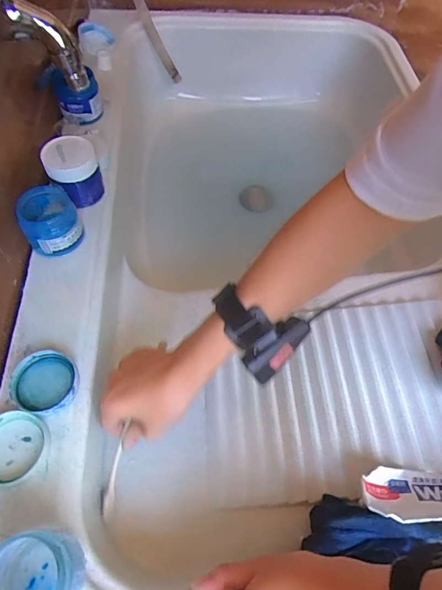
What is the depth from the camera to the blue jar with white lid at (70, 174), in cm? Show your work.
Opposite edges: (60, 136), (85, 208)
True size parallel to the image plane ≈ 8.7 cm
Apparent size = sqrt((85 - 60)^2 + (208 - 136)^2) = 76 px
Focal length ≈ 390 px
Distance = focal length * true size / apparent size = 390 * 8.7 / 76 = 44.6 cm
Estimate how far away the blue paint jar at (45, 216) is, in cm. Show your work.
Opposite edges: (33, 187), (66, 254)
True size parallel to the image plane ≈ 7.9 cm
Apparent size = sqrt((66 - 33)^2 + (254 - 187)^2) = 75 px
Distance = focal length * true size / apparent size = 390 * 7.9 / 75 = 41.1 cm
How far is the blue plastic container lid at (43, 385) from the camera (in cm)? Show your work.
Opposite edges: (9, 383), (77, 383)
True size parallel to the image plane ≈ 6.0 cm
Apparent size = 77 - 9 = 68 px
Distance = focal length * true size / apparent size = 390 * 6.0 / 68 = 34.4 cm
